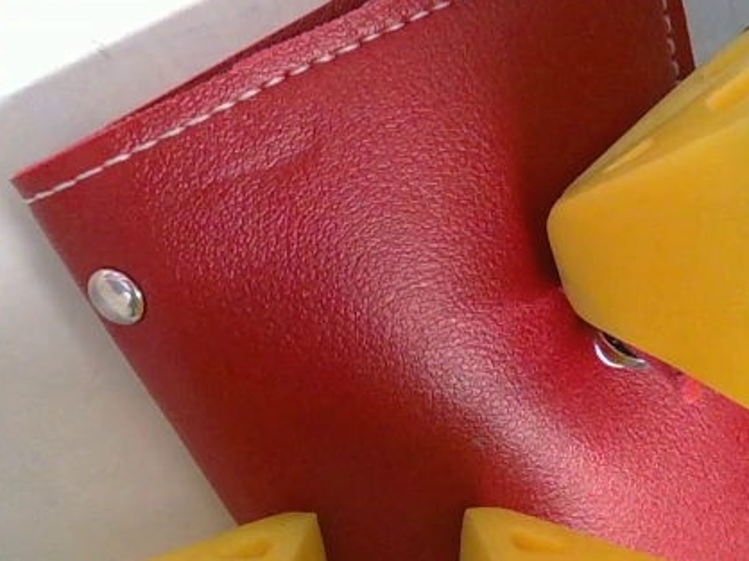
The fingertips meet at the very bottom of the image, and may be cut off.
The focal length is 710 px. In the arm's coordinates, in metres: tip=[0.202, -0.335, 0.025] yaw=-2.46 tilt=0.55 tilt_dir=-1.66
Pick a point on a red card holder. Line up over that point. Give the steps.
Red card holder: at (361, 343)
Going straight down, the gripper lands at: (390, 540)
Offset right in the image ~ -0.006 m
Offset up in the image ~ 0.028 m
Image right, in the arm's axes = (cos(yaw), sin(yaw)) = (cos(-2.46), sin(-2.46)) = (-0.777, -0.630)
Image up, in the arm's axes = (-sin(yaw), cos(yaw)) = (0.630, -0.777)
Move = offset right * image right + offset up * image up = -0.006 * (-0.777, -0.630) + 0.028 * (0.630, -0.777) = (0.022, -0.018) m
New position = tip + move = (0.202, -0.335) + (0.022, -0.018) = (0.224, -0.353) m
Distance to move = sqrt(0.022**2 + (-0.018)**2) = 0.028 m
Already lined up (within 0.02 m)? 0.028 >= 0.02, so no
